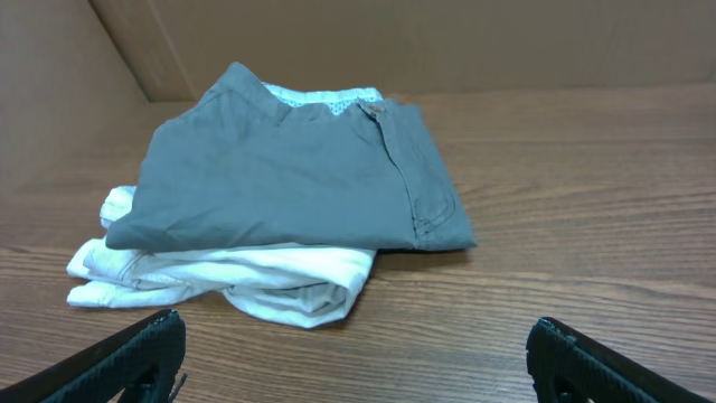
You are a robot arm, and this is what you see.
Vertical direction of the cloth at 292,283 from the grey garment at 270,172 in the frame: down
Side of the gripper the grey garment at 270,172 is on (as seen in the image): left
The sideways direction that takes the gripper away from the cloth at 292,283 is right.
